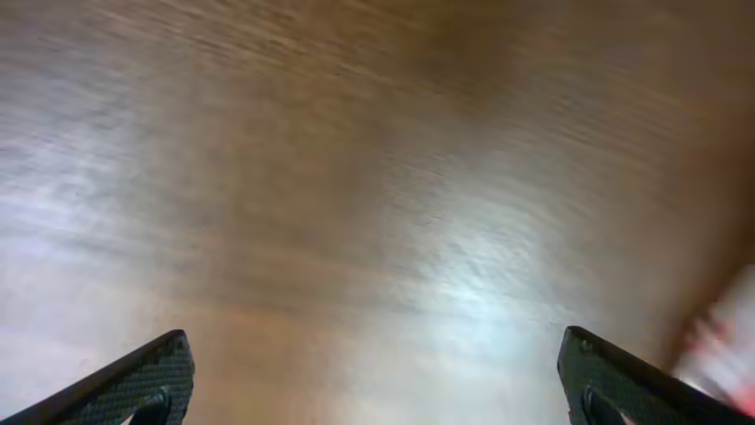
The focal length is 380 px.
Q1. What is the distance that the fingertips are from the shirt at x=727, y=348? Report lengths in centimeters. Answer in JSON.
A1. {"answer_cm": 16.3}

